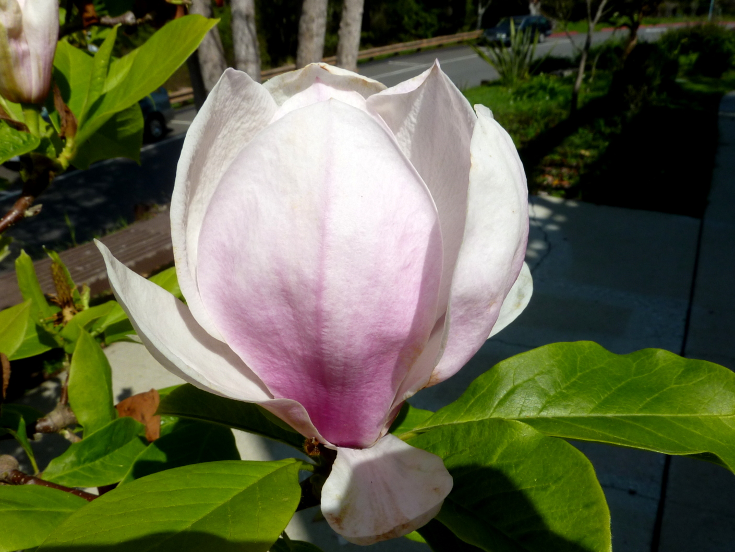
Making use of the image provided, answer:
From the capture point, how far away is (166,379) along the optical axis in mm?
3220

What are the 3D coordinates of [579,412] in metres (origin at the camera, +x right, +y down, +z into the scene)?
(0.23, 0.15, 0.67)

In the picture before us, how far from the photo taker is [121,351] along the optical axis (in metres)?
3.50

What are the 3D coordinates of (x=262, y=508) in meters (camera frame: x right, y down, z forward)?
(-0.09, 0.19, 0.49)

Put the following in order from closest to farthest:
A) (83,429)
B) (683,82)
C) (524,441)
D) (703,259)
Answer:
(524,441)
(83,429)
(703,259)
(683,82)

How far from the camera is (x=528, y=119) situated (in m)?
8.13

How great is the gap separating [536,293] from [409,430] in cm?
342

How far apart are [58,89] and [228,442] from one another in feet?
1.88

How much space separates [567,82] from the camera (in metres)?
10.8

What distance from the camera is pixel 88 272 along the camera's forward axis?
3551mm

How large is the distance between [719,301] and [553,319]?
3.52ft

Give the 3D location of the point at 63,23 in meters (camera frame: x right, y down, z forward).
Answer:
(-0.58, -0.48, 1.17)

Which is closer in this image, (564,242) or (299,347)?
(299,347)

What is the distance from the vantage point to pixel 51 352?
3.46 meters

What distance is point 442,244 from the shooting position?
1.52 ft

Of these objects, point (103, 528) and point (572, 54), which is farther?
point (572, 54)

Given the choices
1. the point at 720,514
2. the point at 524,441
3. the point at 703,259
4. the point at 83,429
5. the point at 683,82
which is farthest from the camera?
the point at 683,82

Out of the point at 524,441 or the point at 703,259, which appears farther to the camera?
the point at 703,259

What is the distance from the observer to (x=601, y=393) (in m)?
0.68

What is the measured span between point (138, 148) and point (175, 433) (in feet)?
1.64

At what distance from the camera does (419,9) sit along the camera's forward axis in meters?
24.7

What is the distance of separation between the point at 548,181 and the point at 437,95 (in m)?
5.83

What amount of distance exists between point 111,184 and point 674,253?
21.0 feet
